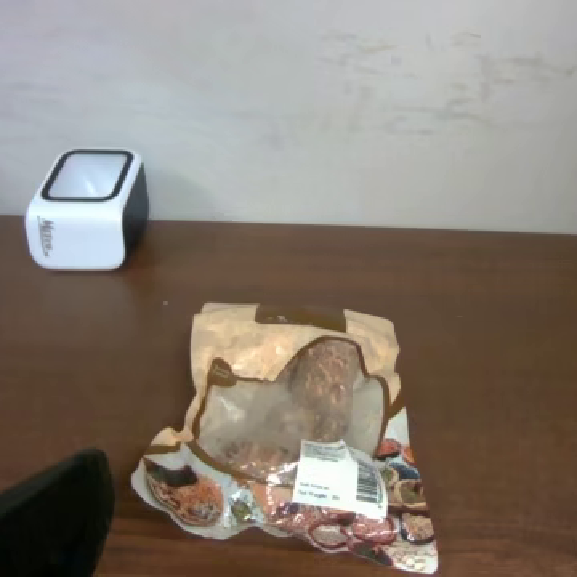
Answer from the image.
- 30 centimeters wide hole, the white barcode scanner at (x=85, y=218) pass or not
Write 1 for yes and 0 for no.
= 1
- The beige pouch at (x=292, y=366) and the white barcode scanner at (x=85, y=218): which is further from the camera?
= white barcode scanner
